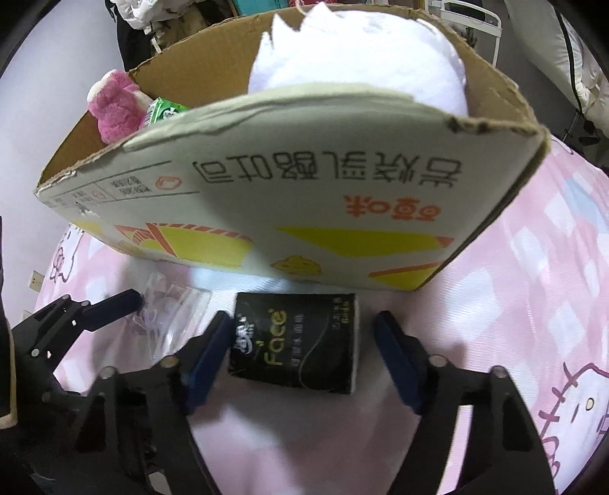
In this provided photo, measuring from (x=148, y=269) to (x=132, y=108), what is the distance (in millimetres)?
123

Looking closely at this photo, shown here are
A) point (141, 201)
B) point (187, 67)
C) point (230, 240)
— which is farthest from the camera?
point (187, 67)

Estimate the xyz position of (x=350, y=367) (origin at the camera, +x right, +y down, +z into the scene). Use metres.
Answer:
(0.020, 0.049, 0.090)

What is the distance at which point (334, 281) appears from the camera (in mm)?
118

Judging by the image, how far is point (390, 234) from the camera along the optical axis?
2.59 inches

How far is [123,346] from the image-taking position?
0.131 metres

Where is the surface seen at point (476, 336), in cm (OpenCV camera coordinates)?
(9.6, 4.6, 9.8)

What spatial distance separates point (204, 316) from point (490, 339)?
0.557ft

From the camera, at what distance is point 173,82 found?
0.143 m

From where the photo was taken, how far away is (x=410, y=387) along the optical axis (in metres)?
0.067

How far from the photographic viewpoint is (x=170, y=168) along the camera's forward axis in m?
0.049

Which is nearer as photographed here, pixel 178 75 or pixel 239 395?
pixel 239 395

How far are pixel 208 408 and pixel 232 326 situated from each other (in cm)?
5.8

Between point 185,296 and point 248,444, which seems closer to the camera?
point 248,444

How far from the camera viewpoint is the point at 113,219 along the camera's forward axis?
0.290ft

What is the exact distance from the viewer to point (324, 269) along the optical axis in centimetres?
10.4

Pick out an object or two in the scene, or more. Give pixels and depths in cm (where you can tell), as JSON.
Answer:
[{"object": "pink cartoon-cat bedsheet", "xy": [533, 305]}, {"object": "pink plush", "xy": [116, 107]}, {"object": "large white plush", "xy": [358, 57]}, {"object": "black tissue pack", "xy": [295, 343], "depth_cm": 9.8}, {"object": "green packet", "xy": [164, 110]}]

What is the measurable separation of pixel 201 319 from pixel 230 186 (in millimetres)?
104
